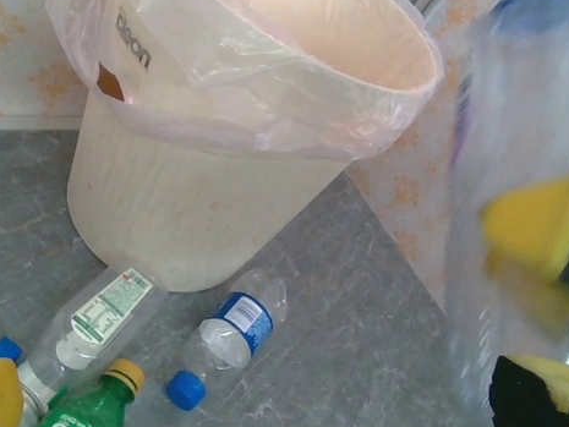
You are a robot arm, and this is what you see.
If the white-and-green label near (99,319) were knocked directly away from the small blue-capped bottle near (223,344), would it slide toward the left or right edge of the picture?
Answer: left
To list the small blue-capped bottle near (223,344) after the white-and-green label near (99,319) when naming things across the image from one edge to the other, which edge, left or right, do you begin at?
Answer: left
